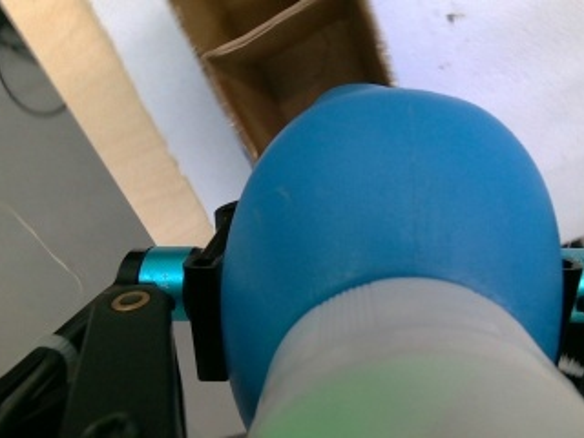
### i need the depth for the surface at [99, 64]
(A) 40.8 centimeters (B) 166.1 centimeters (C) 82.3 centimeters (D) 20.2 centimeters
A

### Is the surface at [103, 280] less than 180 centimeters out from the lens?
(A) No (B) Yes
B

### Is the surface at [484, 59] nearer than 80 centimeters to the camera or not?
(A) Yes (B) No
A

